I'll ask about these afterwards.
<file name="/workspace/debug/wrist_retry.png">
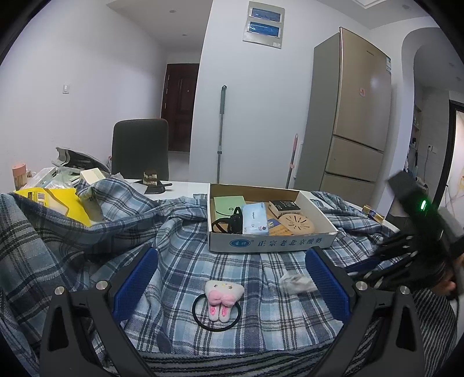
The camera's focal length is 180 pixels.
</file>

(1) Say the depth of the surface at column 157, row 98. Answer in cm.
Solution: 320.7 cm.
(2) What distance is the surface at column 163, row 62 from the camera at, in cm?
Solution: 285.1 cm.
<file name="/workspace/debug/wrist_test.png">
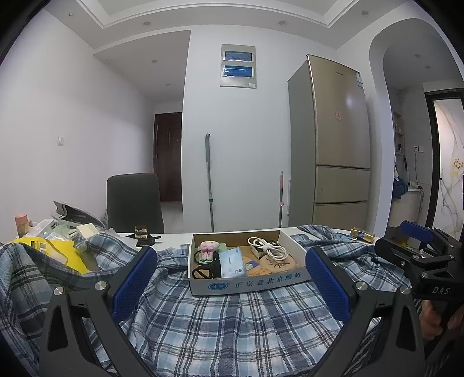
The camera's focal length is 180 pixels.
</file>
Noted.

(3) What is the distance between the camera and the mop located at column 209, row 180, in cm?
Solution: 147.8 cm.
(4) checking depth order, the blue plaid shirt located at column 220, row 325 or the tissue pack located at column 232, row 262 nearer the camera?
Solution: The blue plaid shirt.
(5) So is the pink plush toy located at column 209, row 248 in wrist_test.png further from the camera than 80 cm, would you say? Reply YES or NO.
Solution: NO.
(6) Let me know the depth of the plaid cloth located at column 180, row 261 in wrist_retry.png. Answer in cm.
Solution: 24.4 cm.
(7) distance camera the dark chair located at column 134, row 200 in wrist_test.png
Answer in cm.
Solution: 99.5 cm.
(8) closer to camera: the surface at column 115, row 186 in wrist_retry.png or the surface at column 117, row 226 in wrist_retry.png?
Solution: The surface at column 117, row 226 in wrist_retry.png.
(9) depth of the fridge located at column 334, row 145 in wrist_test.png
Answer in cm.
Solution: 100.2 cm.
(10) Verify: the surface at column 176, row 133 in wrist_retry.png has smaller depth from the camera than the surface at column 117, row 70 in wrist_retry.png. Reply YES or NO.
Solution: NO.
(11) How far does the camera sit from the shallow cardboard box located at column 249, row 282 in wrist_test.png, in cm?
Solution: 27.5 cm.
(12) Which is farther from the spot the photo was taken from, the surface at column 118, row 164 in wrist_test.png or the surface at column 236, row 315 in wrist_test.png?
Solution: The surface at column 118, row 164 in wrist_test.png.
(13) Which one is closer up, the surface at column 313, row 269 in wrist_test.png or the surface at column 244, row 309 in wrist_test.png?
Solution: The surface at column 313, row 269 in wrist_test.png.
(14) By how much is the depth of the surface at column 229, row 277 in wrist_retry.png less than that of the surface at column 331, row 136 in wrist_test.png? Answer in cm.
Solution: 76.4 cm.
